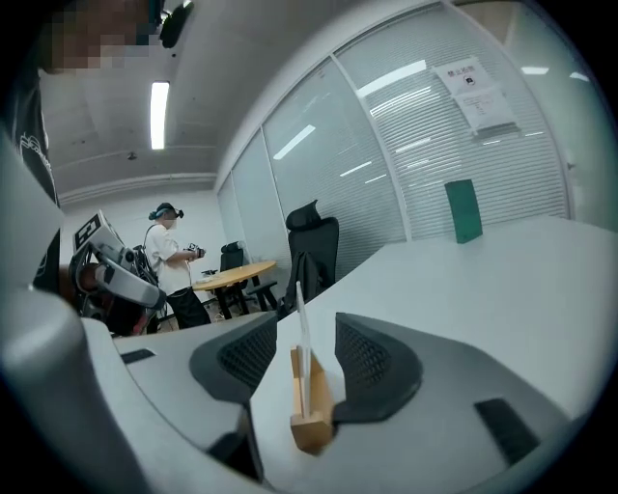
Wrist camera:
Find the distance between the point at [336, 187] and the camera.
a. 24.1 cm b. 50.4 cm c. 105.5 cm
c.

Please report the distance between the lens and the point at [176, 193].
a. 112.8 cm b. 168.9 cm c. 75.4 cm d. 252.6 cm
d.

What's the straight distance from the point at [336, 187] over to the point at [357, 192]?
a. 8.3 cm b. 17.9 cm
b.

The point at [346, 117] and the point at [243, 140]: distance?
a. 99.5 cm b. 165.6 cm
b.

closer to camera: the point at [357, 192] or the point at [282, 292]?
a. the point at [282, 292] b. the point at [357, 192]
b.

Is the point at [346, 117] more remote from the camera than the point at [243, 140]?
a. No b. Yes
a.

